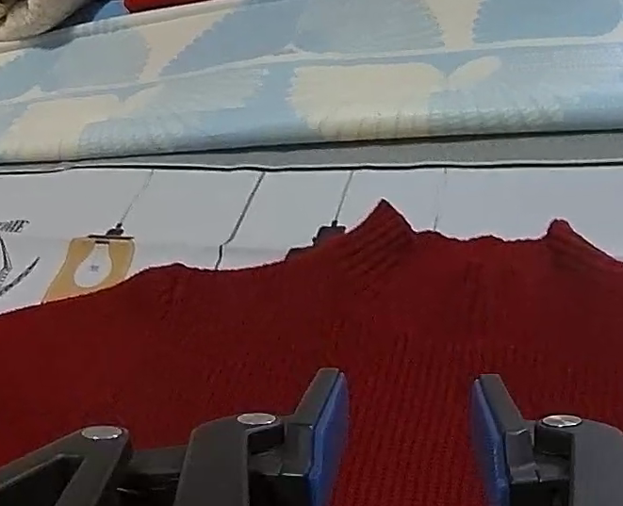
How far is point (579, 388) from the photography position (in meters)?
0.309

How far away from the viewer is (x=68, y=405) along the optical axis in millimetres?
383

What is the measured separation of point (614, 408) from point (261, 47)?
47.4 cm

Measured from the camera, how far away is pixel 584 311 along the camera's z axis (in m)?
0.340

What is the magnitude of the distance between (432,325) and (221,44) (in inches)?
16.73

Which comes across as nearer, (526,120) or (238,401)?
(238,401)

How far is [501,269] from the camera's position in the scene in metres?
0.379

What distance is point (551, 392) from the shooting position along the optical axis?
1.023 ft

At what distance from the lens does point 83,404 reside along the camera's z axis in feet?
1.252

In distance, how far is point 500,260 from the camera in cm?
38.6

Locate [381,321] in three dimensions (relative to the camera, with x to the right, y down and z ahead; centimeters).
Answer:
(3.6, 3.6, 36.9)

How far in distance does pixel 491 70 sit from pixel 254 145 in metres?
0.193

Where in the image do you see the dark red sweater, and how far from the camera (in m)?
[466,346], 0.343 m

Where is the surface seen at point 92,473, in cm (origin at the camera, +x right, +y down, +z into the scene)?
(-2.8, 2.8, 8.4)

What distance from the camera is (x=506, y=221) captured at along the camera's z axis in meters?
0.422

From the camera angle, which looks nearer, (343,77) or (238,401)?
(238,401)

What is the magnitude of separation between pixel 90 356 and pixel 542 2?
1.549 feet

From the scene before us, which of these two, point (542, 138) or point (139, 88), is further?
point (139, 88)
